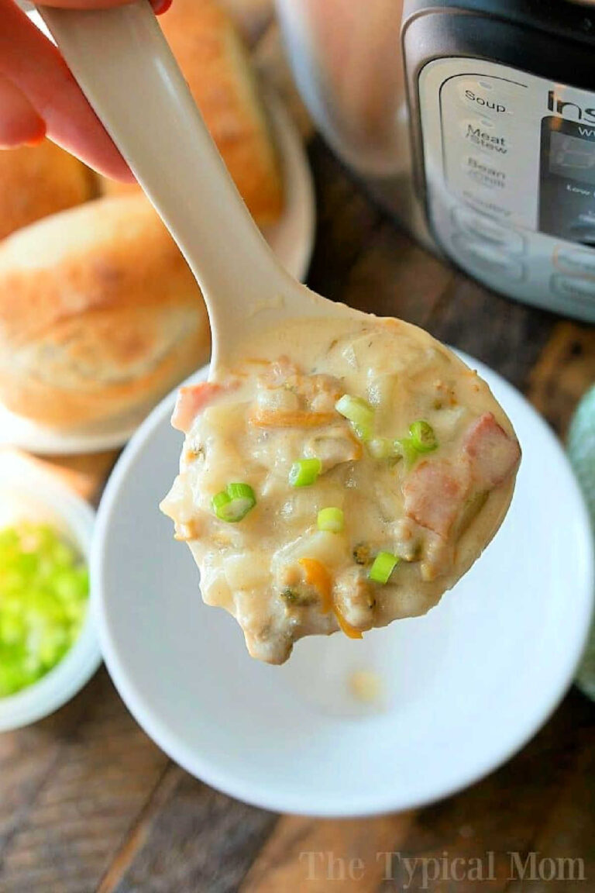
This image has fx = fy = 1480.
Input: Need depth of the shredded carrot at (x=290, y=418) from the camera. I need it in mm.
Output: About 396 mm
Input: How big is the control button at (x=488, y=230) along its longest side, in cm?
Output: About 2.6 cm
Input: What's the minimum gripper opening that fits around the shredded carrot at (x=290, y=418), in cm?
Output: About 0.4 cm
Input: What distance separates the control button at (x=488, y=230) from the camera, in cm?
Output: About 47.9 cm
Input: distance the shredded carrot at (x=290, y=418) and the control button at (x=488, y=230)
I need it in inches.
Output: About 4.8 in
